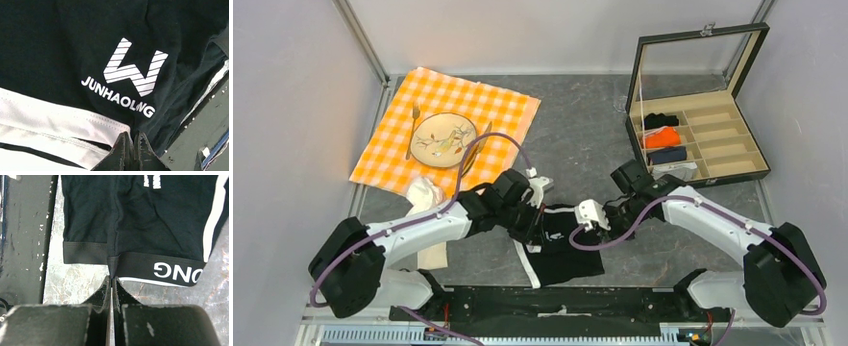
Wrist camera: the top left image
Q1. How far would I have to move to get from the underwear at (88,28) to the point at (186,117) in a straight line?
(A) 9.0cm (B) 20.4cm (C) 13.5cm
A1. C

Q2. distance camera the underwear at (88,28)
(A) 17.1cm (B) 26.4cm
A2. A

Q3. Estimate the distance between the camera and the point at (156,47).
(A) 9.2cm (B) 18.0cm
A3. B

